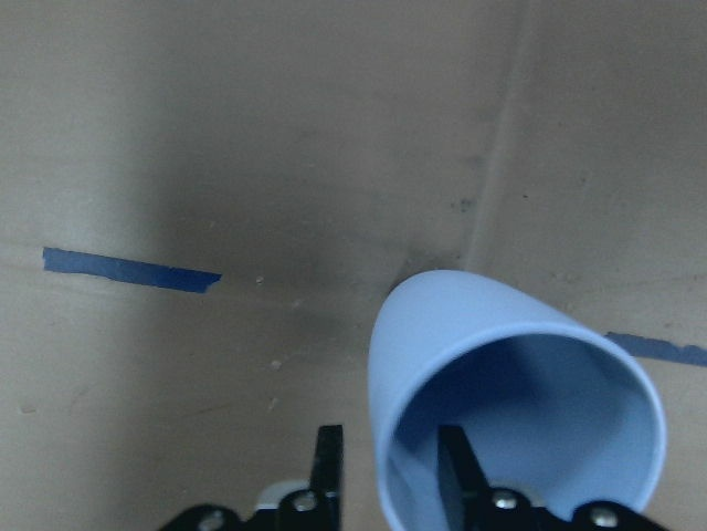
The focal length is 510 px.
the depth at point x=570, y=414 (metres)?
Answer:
0.177
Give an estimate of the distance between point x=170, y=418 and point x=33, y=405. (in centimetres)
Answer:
6.1
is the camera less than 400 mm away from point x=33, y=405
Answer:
Yes.
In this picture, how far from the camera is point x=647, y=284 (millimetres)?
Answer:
239
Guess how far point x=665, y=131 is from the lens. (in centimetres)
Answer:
22.2
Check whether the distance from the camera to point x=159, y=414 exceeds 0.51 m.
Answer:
No.
